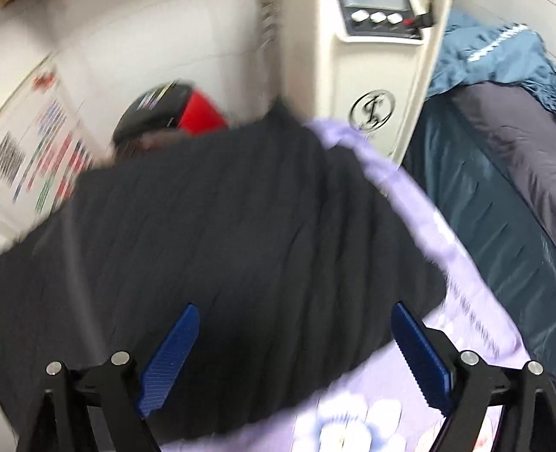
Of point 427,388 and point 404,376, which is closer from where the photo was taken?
point 427,388

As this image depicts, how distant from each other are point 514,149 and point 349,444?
0.824 meters

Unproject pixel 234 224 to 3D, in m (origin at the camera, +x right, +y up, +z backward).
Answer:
(-0.035, 0.001, -0.211)

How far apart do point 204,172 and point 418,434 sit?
0.385m

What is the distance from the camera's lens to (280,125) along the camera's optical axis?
0.857 feet

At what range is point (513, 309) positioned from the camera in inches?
22.48

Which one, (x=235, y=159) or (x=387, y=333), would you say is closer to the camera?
(x=387, y=333)

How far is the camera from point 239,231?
209 mm

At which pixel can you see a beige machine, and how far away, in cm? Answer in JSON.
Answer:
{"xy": [362, 50], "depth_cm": 47.8}

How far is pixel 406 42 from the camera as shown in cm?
45.0

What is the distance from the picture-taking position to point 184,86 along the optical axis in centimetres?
93.1

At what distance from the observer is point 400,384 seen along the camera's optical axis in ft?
0.837

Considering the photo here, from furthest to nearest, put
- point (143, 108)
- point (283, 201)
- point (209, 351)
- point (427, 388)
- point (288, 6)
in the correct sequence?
point (143, 108) > point (288, 6) > point (283, 201) > point (209, 351) > point (427, 388)

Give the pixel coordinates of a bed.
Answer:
(530,231)

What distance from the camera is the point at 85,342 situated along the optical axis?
6.15 inches

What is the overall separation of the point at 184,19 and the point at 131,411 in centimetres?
115.3

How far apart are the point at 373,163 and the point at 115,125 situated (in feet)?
4.223

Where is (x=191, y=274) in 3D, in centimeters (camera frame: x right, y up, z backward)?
(-6.4, -3.6, -18.7)

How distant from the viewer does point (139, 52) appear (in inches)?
32.66
